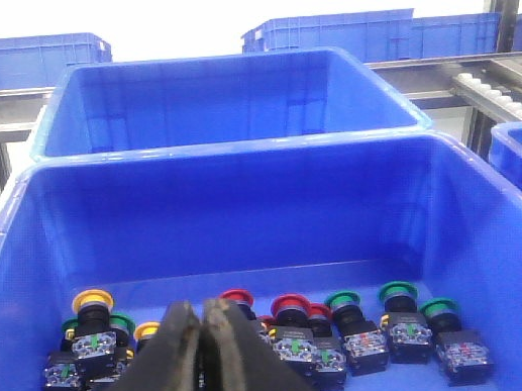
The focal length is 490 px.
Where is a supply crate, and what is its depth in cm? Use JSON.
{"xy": [116, 106], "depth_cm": 78.5}
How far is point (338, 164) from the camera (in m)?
0.506
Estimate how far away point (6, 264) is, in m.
0.381
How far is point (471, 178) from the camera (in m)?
0.446
